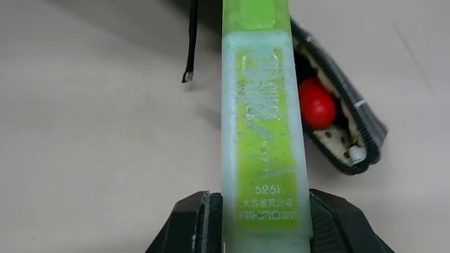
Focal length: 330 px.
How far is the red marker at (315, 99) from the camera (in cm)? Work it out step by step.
Actual span ≈ 3.0 cm
Endpoints: (311, 78), (323, 129)
Span in pixels = √((323 - 311)² + (129 - 78)²) = 52 px
Distance from the camera = focal length · actual span / span in pixels = 330 · 3.0 / 52 = 19.0 cm
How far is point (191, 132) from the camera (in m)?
0.21
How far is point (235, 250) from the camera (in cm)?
8.6
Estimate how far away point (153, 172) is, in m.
0.20
